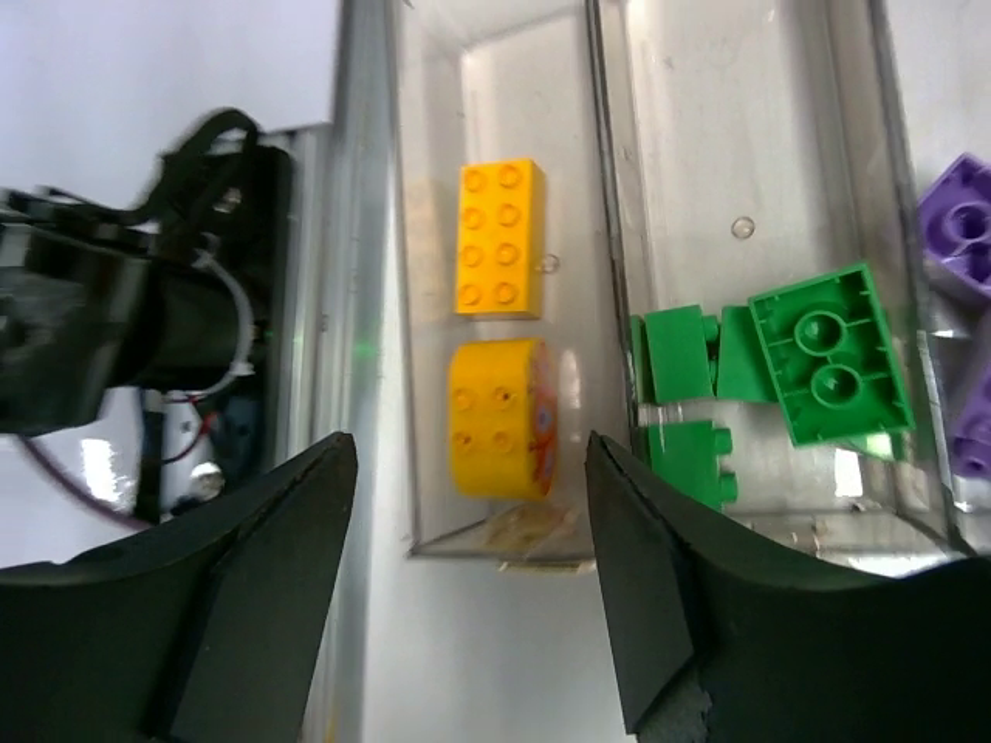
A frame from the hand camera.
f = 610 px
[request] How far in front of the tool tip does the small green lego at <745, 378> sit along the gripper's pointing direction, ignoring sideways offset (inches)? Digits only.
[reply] 1.7
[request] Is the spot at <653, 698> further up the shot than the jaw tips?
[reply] no
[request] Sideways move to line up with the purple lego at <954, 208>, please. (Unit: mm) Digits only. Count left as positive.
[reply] -150
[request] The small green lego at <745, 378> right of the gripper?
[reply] yes
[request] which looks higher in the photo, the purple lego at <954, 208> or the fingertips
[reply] the purple lego at <954, 208>
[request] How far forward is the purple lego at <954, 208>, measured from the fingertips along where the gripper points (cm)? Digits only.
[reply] 8.1
